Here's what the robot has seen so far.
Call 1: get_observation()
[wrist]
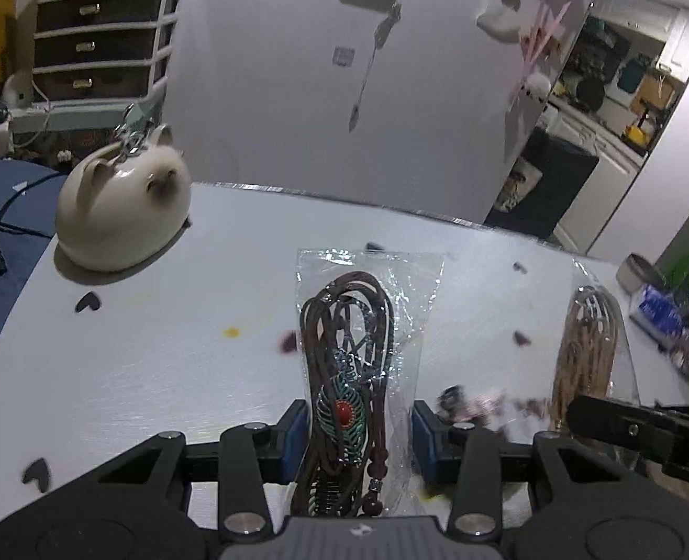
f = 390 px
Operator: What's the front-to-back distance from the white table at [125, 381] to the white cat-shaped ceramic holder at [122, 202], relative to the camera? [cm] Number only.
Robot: 4.4
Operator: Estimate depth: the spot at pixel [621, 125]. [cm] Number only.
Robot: 214.3
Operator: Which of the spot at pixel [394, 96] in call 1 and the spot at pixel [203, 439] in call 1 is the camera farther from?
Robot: spot at pixel [394, 96] in call 1
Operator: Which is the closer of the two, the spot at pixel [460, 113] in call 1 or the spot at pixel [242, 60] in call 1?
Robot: spot at pixel [242, 60] in call 1
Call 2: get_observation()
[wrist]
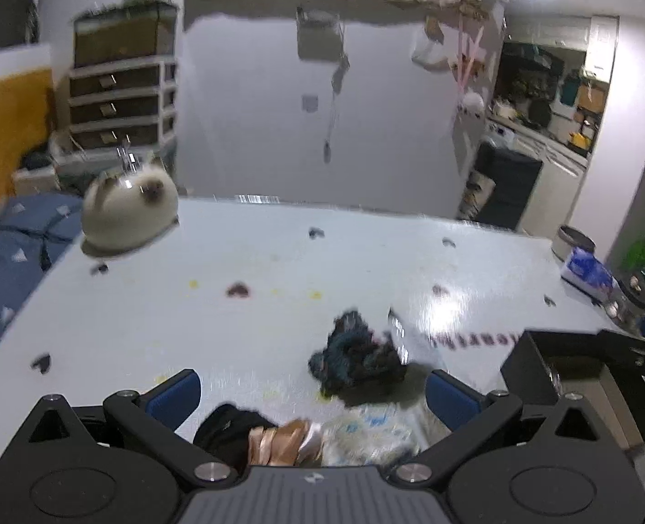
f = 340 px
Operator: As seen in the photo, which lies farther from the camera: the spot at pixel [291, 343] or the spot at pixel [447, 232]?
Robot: spot at pixel [447, 232]
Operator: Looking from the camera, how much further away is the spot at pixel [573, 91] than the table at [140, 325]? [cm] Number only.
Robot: 166.0
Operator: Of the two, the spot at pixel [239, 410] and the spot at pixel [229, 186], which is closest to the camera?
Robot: spot at pixel [239, 410]
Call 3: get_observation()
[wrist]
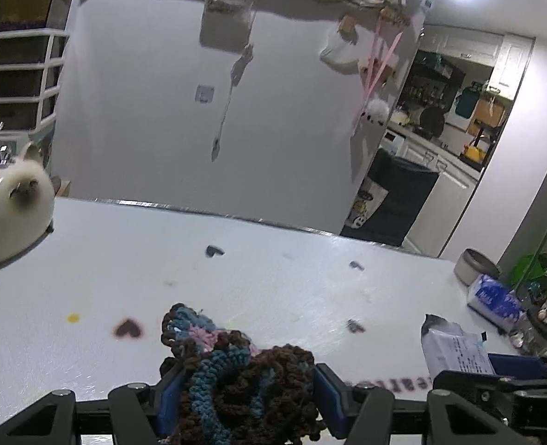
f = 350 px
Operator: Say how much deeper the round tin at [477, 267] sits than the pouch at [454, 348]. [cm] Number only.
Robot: 48.7
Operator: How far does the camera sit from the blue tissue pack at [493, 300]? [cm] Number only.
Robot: 58.5
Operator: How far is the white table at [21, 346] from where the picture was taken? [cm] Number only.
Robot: 24.7
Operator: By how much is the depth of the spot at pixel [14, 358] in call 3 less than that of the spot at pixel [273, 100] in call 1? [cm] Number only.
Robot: 77.7
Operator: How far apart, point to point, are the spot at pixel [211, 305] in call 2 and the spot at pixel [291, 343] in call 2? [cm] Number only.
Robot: 11.4
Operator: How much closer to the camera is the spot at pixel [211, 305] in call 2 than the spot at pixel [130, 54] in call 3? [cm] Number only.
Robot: 51.2
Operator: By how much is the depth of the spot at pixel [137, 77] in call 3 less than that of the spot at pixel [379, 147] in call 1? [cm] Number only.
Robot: 19.2
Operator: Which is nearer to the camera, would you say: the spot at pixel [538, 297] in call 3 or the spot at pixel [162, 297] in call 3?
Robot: spot at pixel [162, 297] in call 3
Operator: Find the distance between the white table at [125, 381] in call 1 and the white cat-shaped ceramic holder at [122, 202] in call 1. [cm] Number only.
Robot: 16.9
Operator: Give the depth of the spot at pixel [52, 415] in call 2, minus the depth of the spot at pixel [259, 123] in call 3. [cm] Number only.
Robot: -106.7
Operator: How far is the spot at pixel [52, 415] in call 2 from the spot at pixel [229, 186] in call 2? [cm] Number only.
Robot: 124.6
